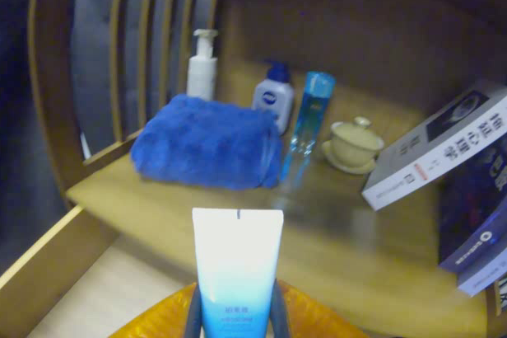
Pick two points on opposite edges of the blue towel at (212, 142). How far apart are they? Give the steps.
True span ≈ 15.5 cm
Opposite edges: (139, 133), (281, 151)
Span in pixels = √((281 - 139)² + (151 - 133)²) = 143 px
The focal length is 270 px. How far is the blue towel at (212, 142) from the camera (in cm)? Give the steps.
Depth = focal length × true span / span in pixels = 270 × 15.5 / 143 = 29.3 cm
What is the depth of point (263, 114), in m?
0.330
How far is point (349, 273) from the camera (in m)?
0.227
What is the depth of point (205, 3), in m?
0.337
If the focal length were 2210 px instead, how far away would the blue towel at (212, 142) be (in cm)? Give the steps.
Depth = focal length × true span / span in pixels = 2210 × 15.5 / 143 = 239.5 cm
